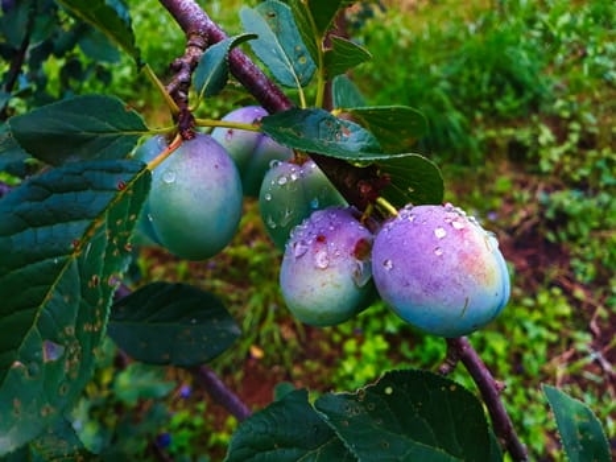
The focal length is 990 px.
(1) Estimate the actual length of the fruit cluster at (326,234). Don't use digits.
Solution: Thirteen centimetres.
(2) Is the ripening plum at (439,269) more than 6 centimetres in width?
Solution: Nope.
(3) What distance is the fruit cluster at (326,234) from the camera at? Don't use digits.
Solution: Thirty-three centimetres.
